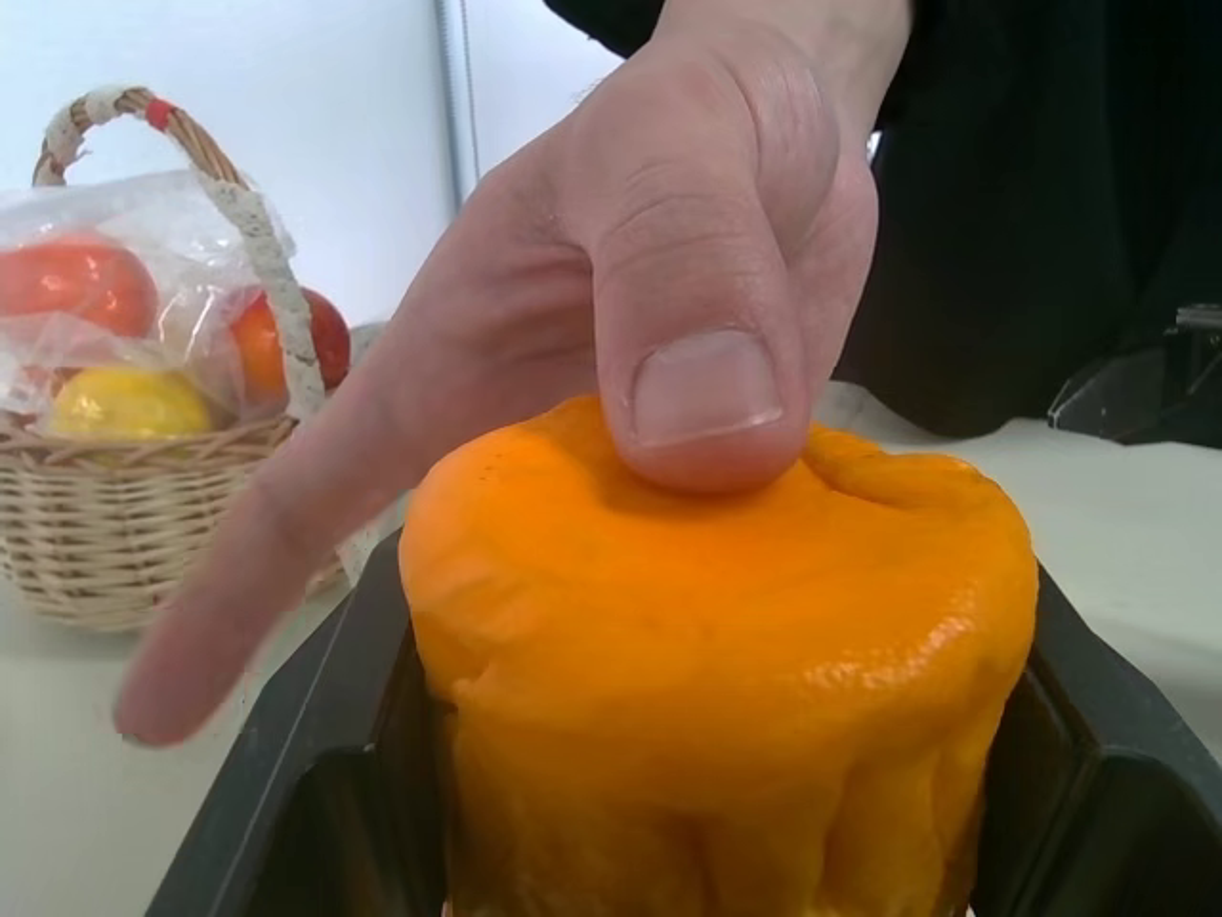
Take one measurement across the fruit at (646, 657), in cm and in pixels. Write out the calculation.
Physical size ≈ 4.9 cm
Edge pixels: (421, 657), (1026, 657)
Size in pixels = 1026 - 421 = 605 px
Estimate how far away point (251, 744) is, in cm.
6.0
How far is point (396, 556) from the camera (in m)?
0.07
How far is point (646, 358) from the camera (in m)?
0.07
